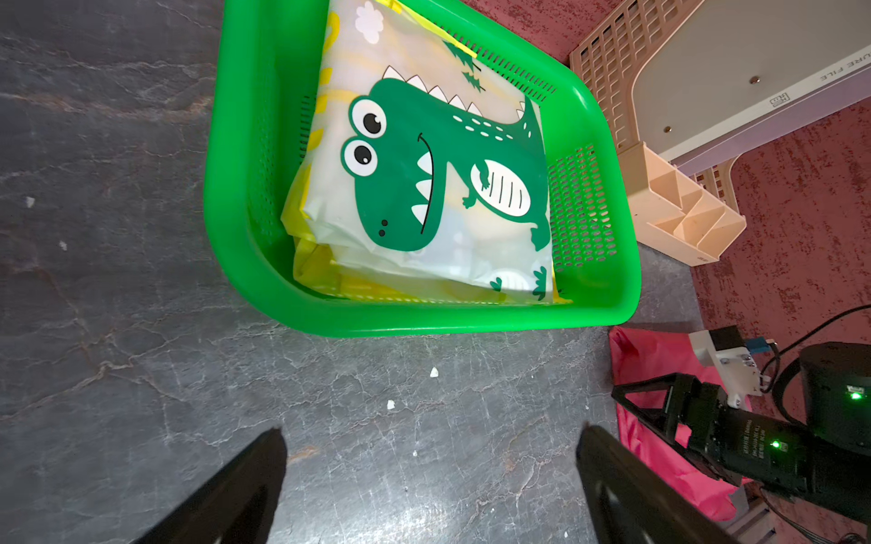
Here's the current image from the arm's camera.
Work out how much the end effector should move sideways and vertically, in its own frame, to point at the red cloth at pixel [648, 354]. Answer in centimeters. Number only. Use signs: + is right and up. [29.4, -19.5]
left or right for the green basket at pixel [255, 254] left
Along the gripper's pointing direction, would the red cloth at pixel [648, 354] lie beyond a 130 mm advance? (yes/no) Yes
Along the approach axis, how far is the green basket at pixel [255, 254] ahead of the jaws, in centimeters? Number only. 7.3
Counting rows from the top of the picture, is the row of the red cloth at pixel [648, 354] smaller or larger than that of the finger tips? Smaller
